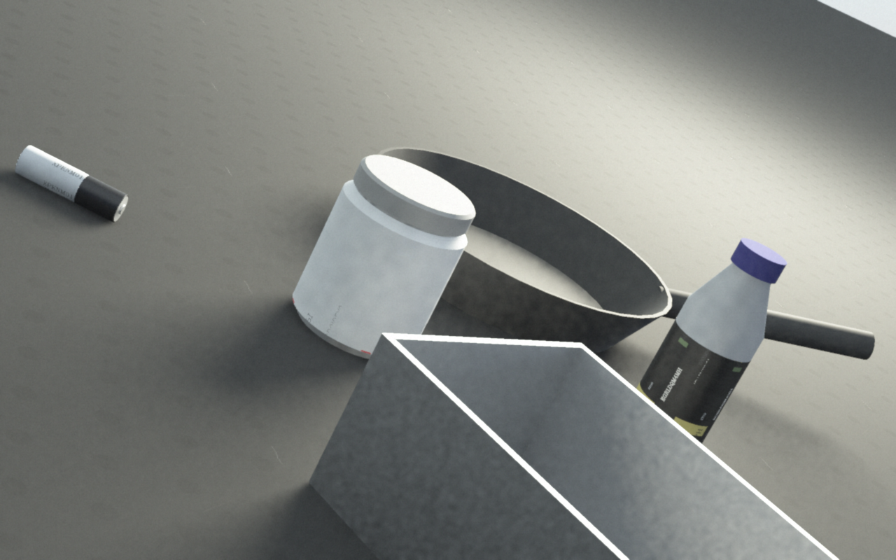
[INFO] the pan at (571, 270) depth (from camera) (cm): 119.9
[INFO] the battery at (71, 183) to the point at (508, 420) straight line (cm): 29.6
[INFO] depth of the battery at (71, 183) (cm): 89.2
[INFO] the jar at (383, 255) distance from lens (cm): 86.0
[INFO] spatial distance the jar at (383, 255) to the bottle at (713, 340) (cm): 19.9
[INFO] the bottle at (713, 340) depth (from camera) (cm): 88.7
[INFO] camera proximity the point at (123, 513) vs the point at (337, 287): point at (123, 513)
